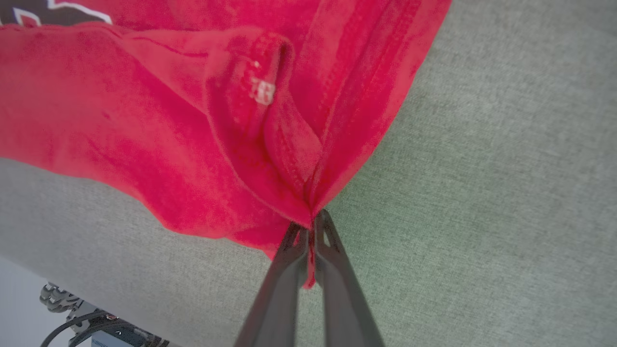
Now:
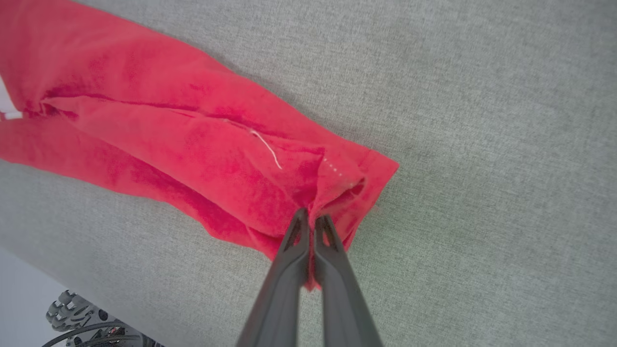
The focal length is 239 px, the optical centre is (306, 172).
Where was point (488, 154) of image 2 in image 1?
[527, 103]
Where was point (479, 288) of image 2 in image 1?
[502, 271]
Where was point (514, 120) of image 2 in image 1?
[564, 54]
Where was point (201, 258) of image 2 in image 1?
[168, 246]
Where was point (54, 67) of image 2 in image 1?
out of view
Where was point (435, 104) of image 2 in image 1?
[458, 33]
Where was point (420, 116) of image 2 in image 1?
[437, 52]
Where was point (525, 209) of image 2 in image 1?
[567, 175]
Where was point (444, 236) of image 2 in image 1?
[463, 212]
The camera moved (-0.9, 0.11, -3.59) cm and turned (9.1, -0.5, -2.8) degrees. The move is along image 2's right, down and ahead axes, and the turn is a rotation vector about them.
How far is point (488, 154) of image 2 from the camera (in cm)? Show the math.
In image 1: (527, 103)
Lens distortion: too large to triangulate
Depth by eye: about 13.9 cm
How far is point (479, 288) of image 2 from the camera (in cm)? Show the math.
In image 1: (502, 271)
Lens distortion: small
With the camera's turn undone = (502, 271) rotated by (-9.1, 0.5, 2.8) degrees = (517, 331)
Shift in y = 331 - 288 = 43 px
Pixels from centre = 331 - 172 = 159 px
Depth = (focal length * move down - pixels from centre * move ahead) / shift = (239 * 0.11 - 159 * (-3.59)) / 43 = (26.29 - (-570.81)) / 43 = 597.1 / 43 = 13.9 cm
